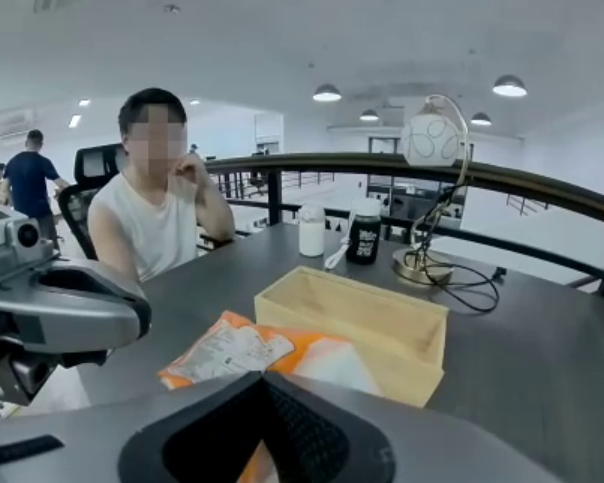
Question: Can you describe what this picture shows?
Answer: A robot's gripper is over a dark table holding an open wooden box, an orange and white bag, two jars and a lamp, while a person in a white sleeveless top sits at the table and another person stands in the background.

Question: What is the distance between the camera and point <152, 282>? In centimeters, please. Answer in JSON.
Answer: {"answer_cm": 45.4}

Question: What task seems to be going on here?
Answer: Handling an orange and white bag

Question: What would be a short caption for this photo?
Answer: Robot gripper at a cluttered table

Question: Find which of point <107, 423> and the point @ <354, 326> lies farther from the camera. Answer in JSON.
Answer: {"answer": "point @ <354, 326>"}

Question: how far point <275, 191> from point <370, 246>
In centimeters, please. Answer in JSON.
Answer: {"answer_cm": 65.0}

